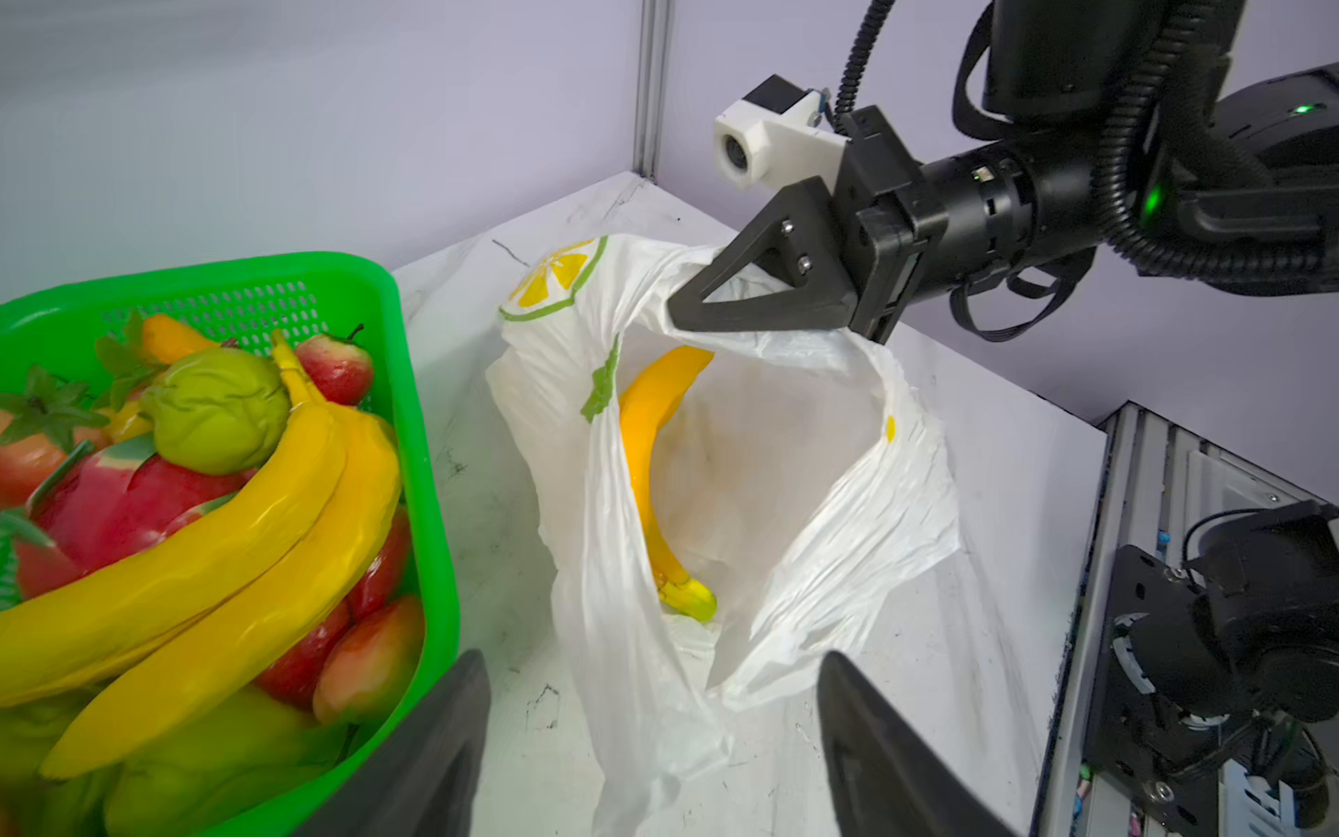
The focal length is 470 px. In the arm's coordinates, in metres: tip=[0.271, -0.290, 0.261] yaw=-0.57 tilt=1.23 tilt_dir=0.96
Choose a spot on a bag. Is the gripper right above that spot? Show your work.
Bag: at (806, 530)
Going straight down, the gripper lands at: (607, 818)
Gap right in the picture ≈ 0.059 m
Gap up in the picture ≈ 0.058 m
Picture right, in the arm's axes = (cos(yaw), sin(yaw)) = (cos(-0.57), sin(-0.57)) = (0.842, -0.540)
Picture up, in the arm's axes = (-sin(yaw), cos(yaw)) = (0.540, 0.842)
Move = gap right · picture right + gap up · picture up = 0.059 · (0.842, -0.540) + 0.058 · (0.540, 0.842) = (0.081, 0.017) m
Goal = tip + move = (0.271, -0.290) + (0.081, 0.017) = (0.352, -0.273) m
Distance to move = √(0.081² + 0.017²) = 0.083 m
Lined up (within 0.02 m)? 0.083 ≥ 0.02, so no
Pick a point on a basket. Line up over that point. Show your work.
Basket: at (309, 294)
Going straight down, the gripper lands at: (607, 818)
Gap right in the picture ≈ -0.269 m
Gap up in the picture ≈ 0.311 m
Picture right, in the arm's axes = (cos(yaw), sin(yaw)) = (cos(-0.57), sin(-0.57)) = (0.842, -0.540)
Picture up, in the arm's axes = (-sin(yaw), cos(yaw)) = (0.540, 0.842)
Move = gap right · picture right + gap up · picture up = -0.269 · (0.842, -0.540) + 0.311 · (0.540, 0.842) = (-0.059, 0.407) m
Goal = tip + move = (0.271, -0.290) + (-0.059, 0.407) = (0.212, 0.117) m
Distance to move = √((-0.059)² + 0.407²) = 0.411 m
Lined up to begin with (within 0.02 m)? 0.411 ≥ 0.02, so no
